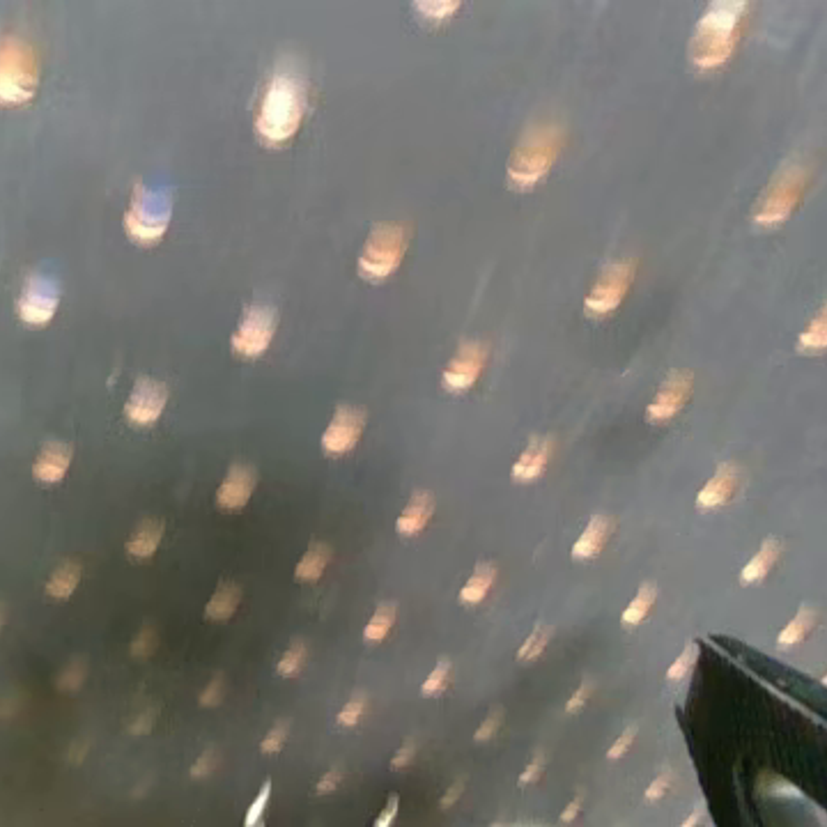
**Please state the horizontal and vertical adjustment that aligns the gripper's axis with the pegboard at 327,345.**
1 mm right and 42 mm up.

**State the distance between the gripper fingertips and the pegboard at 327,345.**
45 mm.

